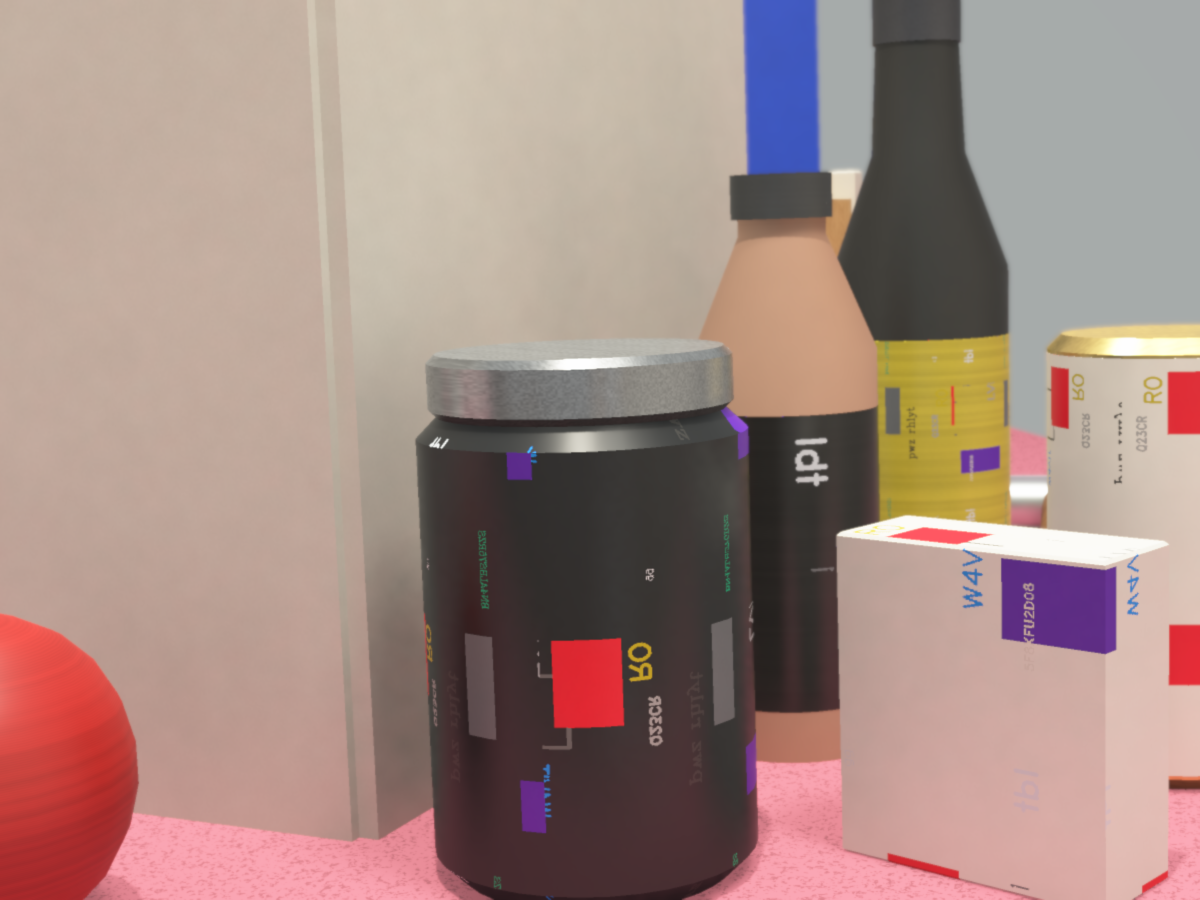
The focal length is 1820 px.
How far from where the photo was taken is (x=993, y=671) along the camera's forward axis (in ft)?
1.37

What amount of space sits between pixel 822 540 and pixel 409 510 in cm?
12.0

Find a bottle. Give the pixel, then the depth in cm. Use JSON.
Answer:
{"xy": [797, 445], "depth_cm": 51.6}

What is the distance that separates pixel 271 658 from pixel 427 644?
6.2cm

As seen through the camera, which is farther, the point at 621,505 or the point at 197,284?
the point at 197,284

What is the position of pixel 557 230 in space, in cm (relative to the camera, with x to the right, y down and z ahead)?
(-1.3, -6.8, 56.1)

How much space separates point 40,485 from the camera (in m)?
0.50

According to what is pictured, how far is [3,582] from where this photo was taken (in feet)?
1.68

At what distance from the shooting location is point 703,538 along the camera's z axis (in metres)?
0.41

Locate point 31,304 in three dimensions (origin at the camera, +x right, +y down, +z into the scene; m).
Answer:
(-0.155, -0.040, 0.496)

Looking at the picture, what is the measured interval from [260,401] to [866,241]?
0.770 ft

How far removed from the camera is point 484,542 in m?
0.41

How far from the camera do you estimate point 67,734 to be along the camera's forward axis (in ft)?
1.28

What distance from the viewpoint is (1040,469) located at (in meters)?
1.10

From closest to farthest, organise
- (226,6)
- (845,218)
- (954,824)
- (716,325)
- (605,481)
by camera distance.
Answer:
(605,481), (954,824), (226,6), (716,325), (845,218)

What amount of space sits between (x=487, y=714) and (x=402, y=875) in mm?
60

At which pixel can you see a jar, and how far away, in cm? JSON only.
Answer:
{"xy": [588, 618], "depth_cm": 40.4}

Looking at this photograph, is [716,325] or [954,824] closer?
[954,824]

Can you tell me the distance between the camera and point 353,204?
1.499ft
